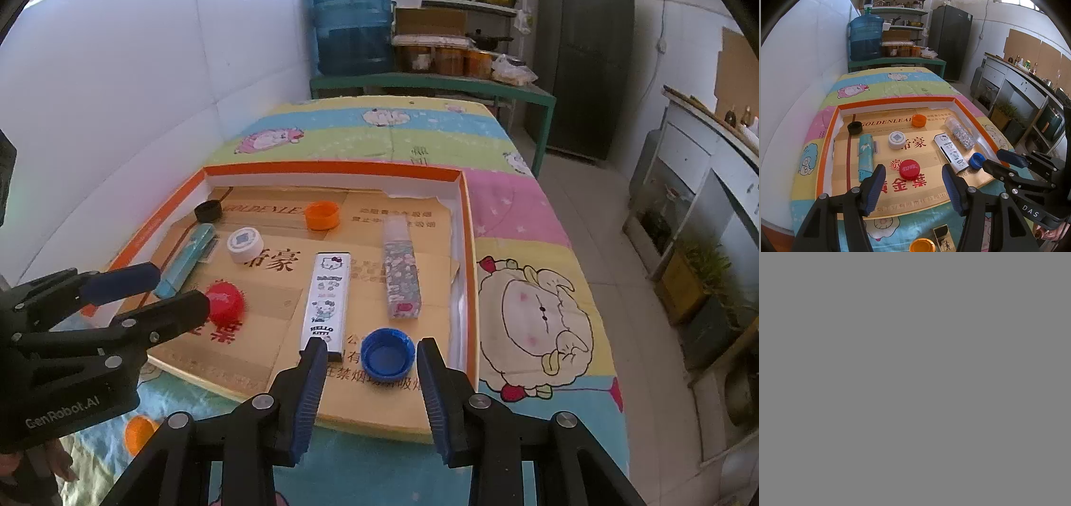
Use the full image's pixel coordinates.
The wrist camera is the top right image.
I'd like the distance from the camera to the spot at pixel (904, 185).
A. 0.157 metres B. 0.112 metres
A
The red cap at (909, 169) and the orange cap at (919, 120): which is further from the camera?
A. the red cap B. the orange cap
B
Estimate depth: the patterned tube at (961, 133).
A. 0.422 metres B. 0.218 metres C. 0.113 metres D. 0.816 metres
B
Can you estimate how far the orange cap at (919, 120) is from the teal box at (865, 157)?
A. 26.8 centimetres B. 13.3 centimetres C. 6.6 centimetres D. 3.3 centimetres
B
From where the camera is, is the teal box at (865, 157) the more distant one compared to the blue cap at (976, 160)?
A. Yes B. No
B
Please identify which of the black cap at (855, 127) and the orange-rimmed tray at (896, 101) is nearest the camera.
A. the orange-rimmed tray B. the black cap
B
